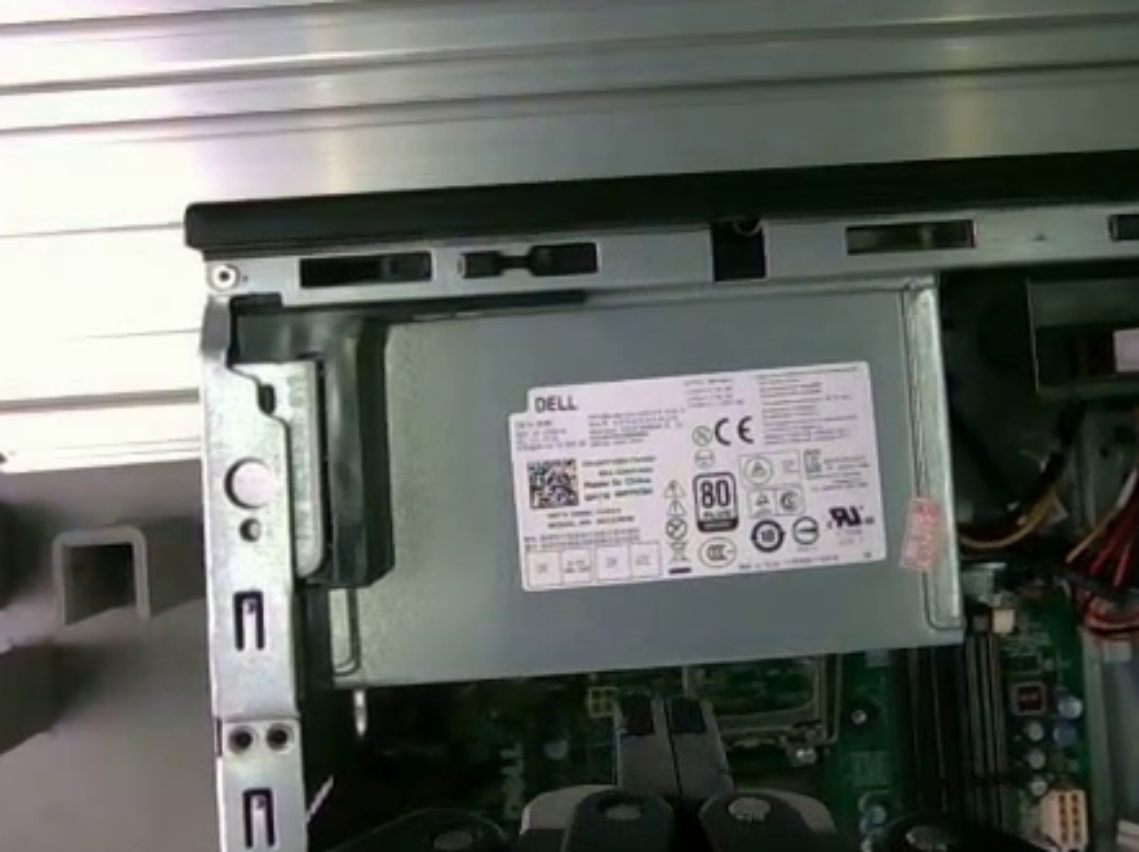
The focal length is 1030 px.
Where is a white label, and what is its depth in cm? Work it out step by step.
Position in the image: (714, 473)
Edges: (514, 492), (877, 461)
Size in pixels = √((877 - 514)² + (492 - 461)²) = 364 px
Real size ≈ 7.7 cm
Distance = focal length · real size / size in pixels = 1030 · 7.7 / 364 = 21.8 cm
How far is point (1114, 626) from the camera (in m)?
0.343
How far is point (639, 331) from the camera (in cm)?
21.7
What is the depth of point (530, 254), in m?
0.208
